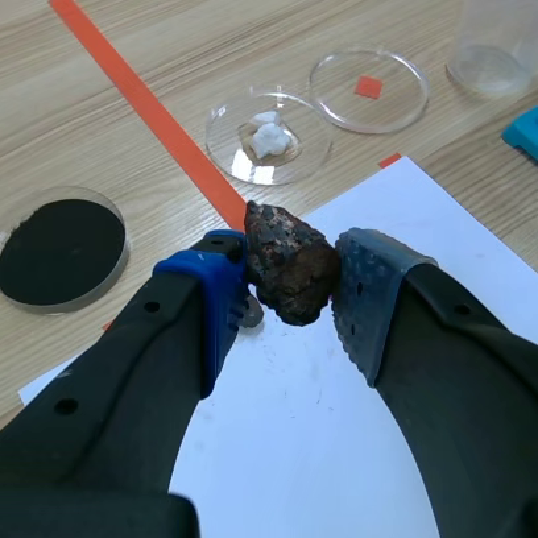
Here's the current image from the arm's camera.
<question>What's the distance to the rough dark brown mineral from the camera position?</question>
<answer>13.5 cm</answer>
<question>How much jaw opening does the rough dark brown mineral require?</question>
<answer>2.6 cm</answer>
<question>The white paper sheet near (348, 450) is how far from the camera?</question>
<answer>27.0 cm</answer>
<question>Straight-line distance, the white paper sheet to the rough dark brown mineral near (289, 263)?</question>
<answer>17.2 cm</answer>
